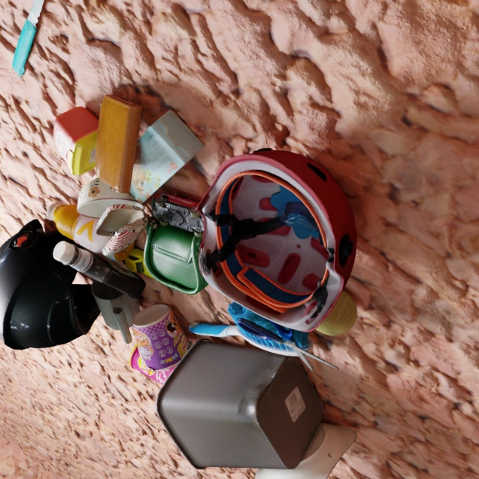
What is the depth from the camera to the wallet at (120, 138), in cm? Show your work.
Opposite edges: (122, 100), (112, 188)
Actual size across the line of sight ≈ 13.4 cm
Apparent size = √((122 − 112)² + (188 − 100)²) = 89 px
Focal length ≈ 690 px
Distance from the camera = focal length × actual size / apparent size = 690 × 13.4 / 89 = 103.9 cm
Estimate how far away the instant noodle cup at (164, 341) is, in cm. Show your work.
Opposite edges: (142, 309), (174, 365)
Actual size across the line of sight ≈ 12.7 cm
Apparent size = √((174 − 142)² + (365 − 309)²) = 64 px
Distance from the camera = focal length × actual size / apparent size = 690 × 12.7 / 64 = 136.9 cm
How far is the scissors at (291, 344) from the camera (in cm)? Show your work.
Opposite edges: (250, 321), (334, 368)
Actual size across the line of sight ≈ 14.7 cm
Apparent size = √((334 − 250)² + (368 − 321)²) = 96 px
Distance from the camera = focal length × actual size / apparent size = 690 × 14.7 / 96 = 105.7 cm
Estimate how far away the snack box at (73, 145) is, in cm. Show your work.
Opposite edges: (77, 106), (76, 175)
Actual size across the line of sight ≈ 11.3 cm
Apparent size = √((77 − 76)² + (175 − 106)²) = 69 px
Distance from the camera = focal length × actual size / apparent size = 690 × 11.3 / 69 = 113.0 cm
